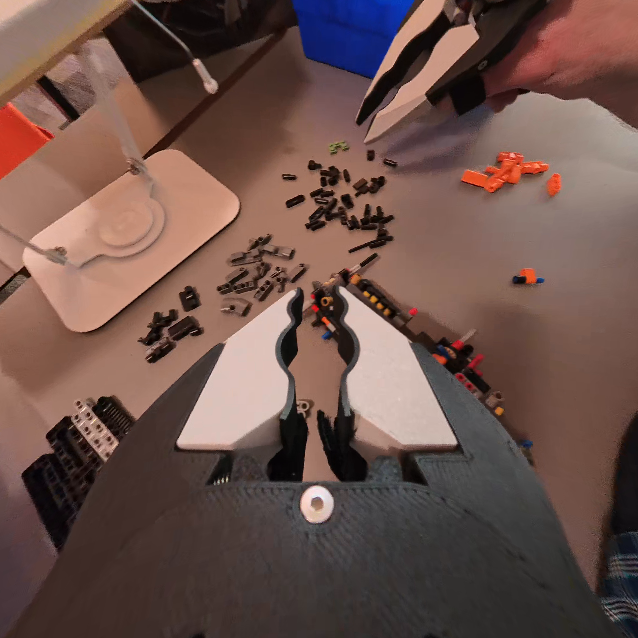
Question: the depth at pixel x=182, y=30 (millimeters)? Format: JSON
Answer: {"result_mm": 396}

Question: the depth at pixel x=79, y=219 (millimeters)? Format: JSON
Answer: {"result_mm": 325}

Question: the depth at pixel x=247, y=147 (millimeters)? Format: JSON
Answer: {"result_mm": 352}

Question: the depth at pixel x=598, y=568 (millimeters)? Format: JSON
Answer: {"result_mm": 178}

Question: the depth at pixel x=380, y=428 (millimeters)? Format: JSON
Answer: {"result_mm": 66}

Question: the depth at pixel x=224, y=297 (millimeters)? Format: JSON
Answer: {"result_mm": 276}

